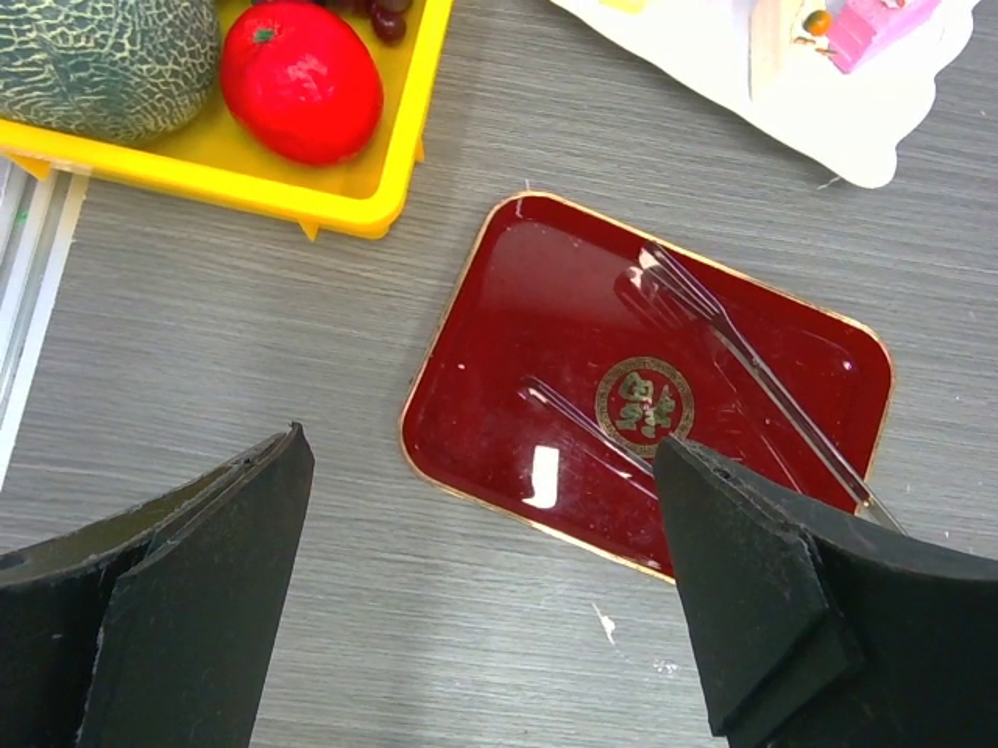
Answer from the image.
Input: Which way is the red tray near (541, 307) from the fingertips, left or right, and how far in meters?
Output: 0.028 metres right
Input: Camera-to-red tray range in meters?
Output: 0.341 metres
